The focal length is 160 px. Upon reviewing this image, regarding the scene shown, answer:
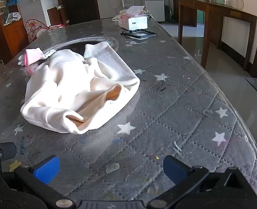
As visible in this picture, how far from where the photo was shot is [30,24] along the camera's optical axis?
2918mm

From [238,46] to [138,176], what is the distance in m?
2.464

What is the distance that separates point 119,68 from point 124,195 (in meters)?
0.262

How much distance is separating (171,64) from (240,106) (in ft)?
4.248

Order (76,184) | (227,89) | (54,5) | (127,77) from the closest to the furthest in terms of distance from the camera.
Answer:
(76,184) → (127,77) → (227,89) → (54,5)

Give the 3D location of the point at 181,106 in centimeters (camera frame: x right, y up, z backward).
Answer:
(8.5, -0.2, -24.7)

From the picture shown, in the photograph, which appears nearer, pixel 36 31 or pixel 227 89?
pixel 227 89

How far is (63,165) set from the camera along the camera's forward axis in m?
0.175

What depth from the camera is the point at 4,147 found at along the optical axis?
0.127m

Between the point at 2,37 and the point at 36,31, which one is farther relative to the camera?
the point at 36,31

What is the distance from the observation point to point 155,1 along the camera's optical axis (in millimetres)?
3344

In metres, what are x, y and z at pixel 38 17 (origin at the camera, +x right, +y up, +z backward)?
(-2.015, 2.086, -2.892)

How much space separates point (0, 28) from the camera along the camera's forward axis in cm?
216.7

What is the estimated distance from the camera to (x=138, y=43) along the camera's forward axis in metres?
0.486

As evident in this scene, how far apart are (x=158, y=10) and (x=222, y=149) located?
4147 mm

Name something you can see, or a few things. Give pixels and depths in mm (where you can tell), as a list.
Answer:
- cream garment (78,89): 248 mm
- wooden side table (217,17)

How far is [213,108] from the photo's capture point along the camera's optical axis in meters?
0.239

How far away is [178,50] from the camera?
0.429m
